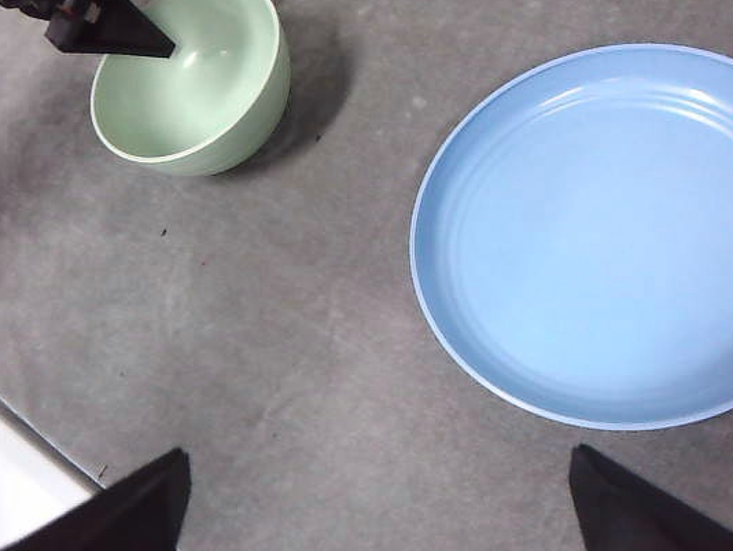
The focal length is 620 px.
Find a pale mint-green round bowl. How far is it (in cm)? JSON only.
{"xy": [194, 113], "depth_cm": 43.5}
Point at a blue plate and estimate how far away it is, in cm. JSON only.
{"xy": [608, 245], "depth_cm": 31.5}
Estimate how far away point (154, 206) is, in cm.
42.8
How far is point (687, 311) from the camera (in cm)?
29.2
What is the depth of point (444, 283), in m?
0.331
